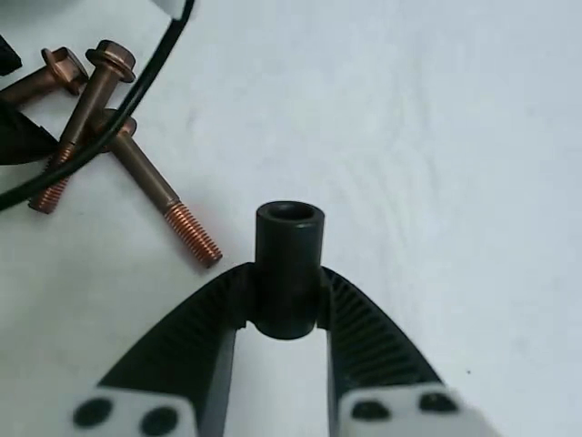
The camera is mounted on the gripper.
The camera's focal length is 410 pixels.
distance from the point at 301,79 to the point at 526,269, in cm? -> 13.1 cm.
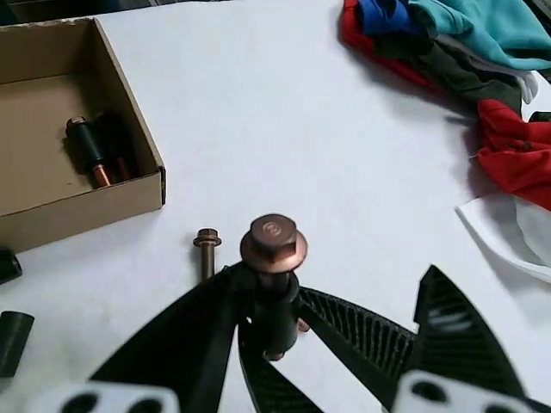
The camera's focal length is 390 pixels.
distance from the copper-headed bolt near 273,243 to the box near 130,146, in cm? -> 23.2 cm.
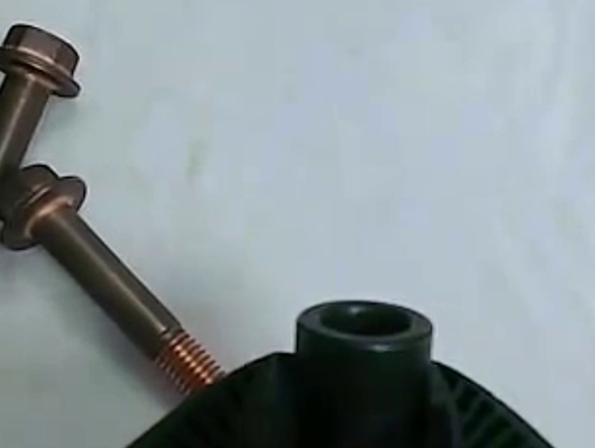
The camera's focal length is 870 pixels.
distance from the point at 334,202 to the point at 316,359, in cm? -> 7.3 cm.
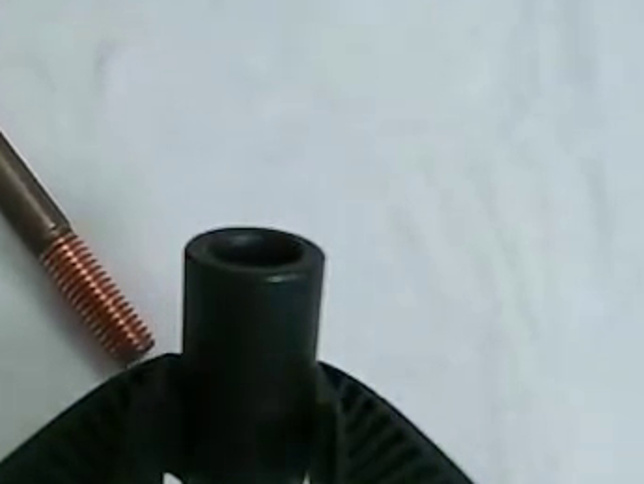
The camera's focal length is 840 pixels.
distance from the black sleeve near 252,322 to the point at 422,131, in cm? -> 8.7 cm.
